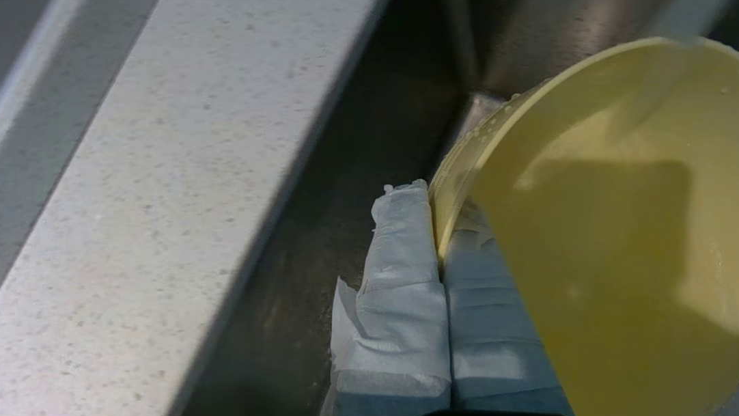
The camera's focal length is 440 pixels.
[request] How far is the spot at [219, 231] from me, looking through this camera? Reply in plain English.
[reply] 0.253m or so.
[request] Depth reading at the spot at [211, 201]? Reply in plain English.
[reply] About 0.258m from the camera.
[request] Where along the depth axis is the spot at [190, 81], counting from the camera? Reply in plain English.
[reply] I'd estimate 0.279m.
[request] What is the depth value of the spot at [240, 133]? Reply in plain English.
[reply] Approximately 0.264m.
